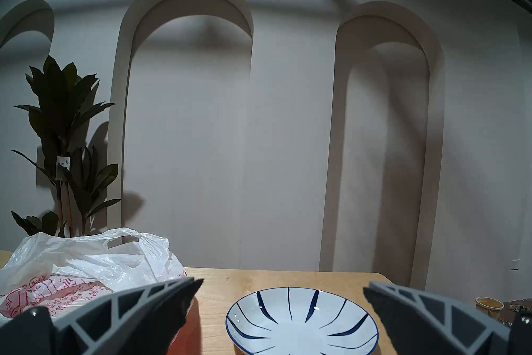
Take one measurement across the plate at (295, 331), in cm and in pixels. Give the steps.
True size ~ 19.7 cm
Edge pixels: (226, 325), (377, 339)
Size in pixels = sqrt((377 - 226)**2 + (339 - 325)**2) = 152 px
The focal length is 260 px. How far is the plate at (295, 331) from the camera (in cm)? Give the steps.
Distance from the camera = focal length * true size / size in pixels = 260 * 19.7 / 152 = 33.7 cm
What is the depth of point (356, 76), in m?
1.732
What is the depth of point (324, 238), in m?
1.856
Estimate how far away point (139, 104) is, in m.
1.562
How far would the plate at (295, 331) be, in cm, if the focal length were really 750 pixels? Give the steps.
Distance from the camera = focal length * true size / size in pixels = 750 * 19.7 / 152 = 97.2 cm
